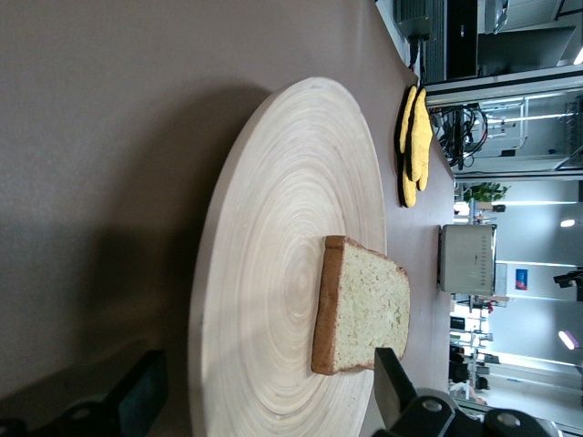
From the viewpoint of this photo, point 291,421 is 0.25m away.
The depth at point 94,391 is 0.14m.
Seen from the camera, of point 371,219 and point 127,158 the further one is point 371,219.
Measured from the camera, point 320,284 is 0.31m away.
A straight line from point 371,219 to point 94,391 would be 0.30m long.
